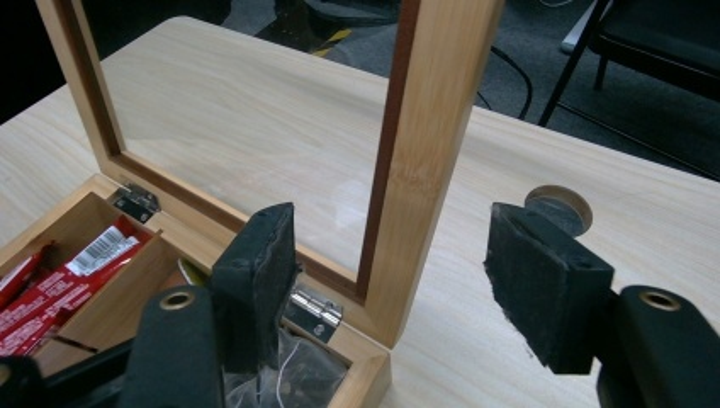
Camera-to-box range? [cm]
Answer: ~21.2 cm
The hinge at pixel (133, 199) less wide than 0.79 cm? True or false?
Answer: false
